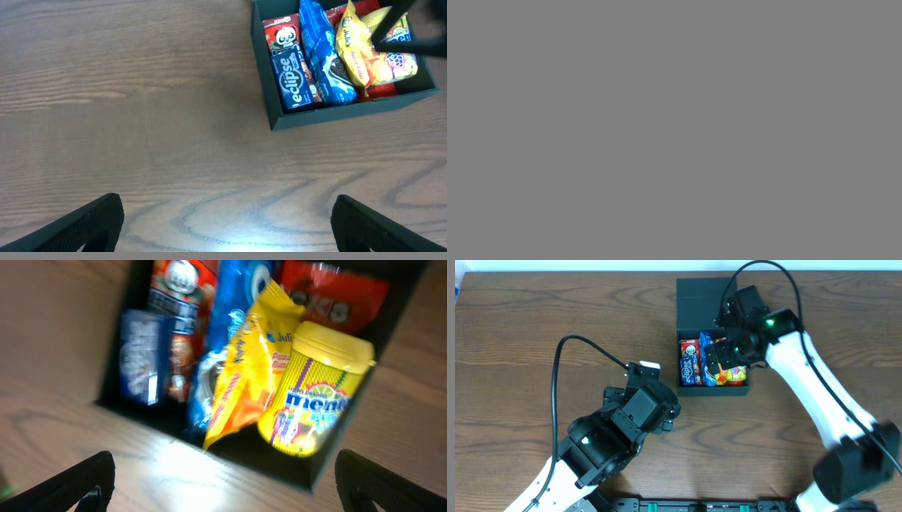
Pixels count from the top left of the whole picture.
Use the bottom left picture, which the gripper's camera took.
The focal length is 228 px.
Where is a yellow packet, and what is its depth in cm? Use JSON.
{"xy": [244, 380], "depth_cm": 16.1}
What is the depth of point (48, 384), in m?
0.293
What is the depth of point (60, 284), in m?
0.265
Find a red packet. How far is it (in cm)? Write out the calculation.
Location: (328, 295)
Opposite edges: (281, 283), (379, 310)
Span in the image = sqrt((379 - 281)^2 + (310 - 283)^2) = 102 px
Actual span: about 7.8 cm
Distance = focal length * actual span / span in the image = 228 * 7.8 / 102 = 17.4 cm
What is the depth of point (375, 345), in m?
0.160
